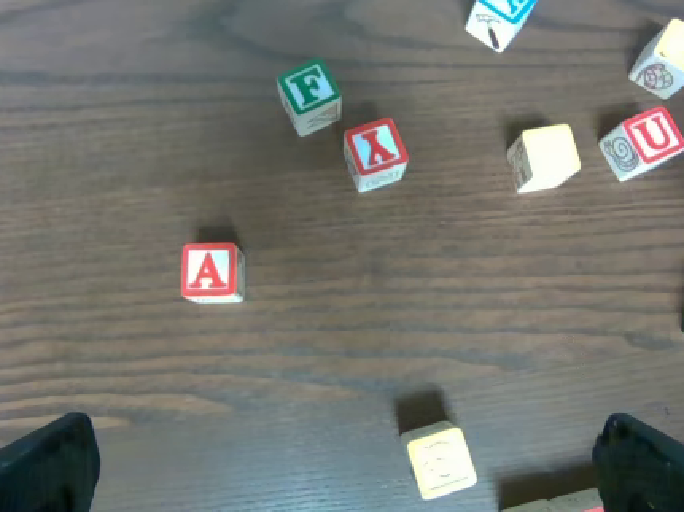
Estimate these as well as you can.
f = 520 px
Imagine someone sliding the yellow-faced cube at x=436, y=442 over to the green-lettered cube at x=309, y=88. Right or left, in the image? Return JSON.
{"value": "left"}

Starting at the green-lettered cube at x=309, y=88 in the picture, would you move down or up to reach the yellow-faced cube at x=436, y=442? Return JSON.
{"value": "down"}

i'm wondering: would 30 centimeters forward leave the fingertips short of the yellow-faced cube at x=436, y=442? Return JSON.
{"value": false}

